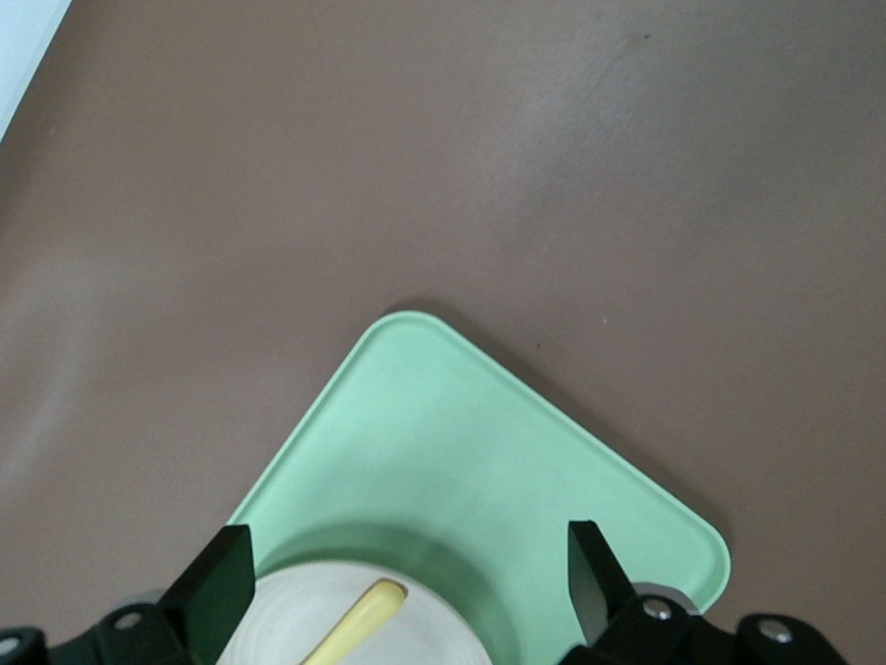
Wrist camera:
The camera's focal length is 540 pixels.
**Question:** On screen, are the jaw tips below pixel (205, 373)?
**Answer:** Yes.

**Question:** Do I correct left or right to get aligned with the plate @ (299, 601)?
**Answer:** Left.

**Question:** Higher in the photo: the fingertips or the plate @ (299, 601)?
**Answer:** The fingertips.

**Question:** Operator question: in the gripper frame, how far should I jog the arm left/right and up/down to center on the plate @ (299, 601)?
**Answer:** Left: 8.5 cm; down: 13.9 cm.

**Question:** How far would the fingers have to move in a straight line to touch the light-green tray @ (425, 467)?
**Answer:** 17.4 cm.

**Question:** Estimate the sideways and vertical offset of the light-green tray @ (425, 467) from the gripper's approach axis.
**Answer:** Left: 0.1 cm; down: 4.3 cm.

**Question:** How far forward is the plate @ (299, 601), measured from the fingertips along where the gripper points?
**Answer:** 17.5 cm.

